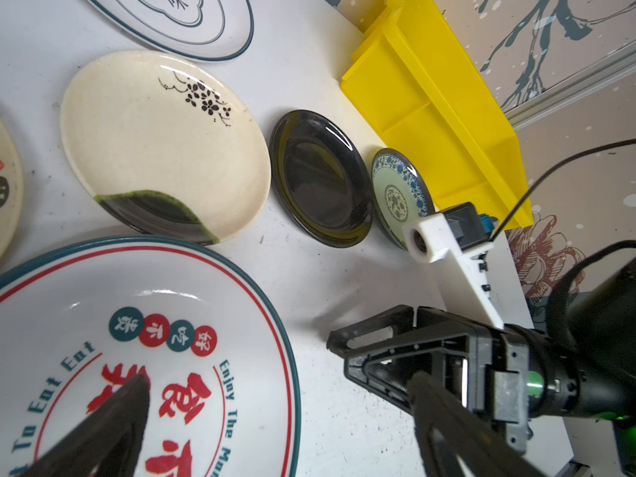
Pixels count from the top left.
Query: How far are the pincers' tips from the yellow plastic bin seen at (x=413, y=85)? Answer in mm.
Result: 373 mm
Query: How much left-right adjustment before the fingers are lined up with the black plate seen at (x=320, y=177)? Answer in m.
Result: 0.052 m to the right
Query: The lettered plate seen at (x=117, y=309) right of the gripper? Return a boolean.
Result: false
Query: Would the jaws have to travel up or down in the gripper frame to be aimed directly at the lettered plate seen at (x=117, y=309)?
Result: down
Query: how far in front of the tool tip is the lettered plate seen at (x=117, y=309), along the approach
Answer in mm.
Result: 64 mm
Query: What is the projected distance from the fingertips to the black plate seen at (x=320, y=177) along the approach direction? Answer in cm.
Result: 23.5 cm
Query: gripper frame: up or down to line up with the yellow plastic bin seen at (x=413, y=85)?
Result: up
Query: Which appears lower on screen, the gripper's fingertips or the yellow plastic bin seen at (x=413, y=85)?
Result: the gripper's fingertips
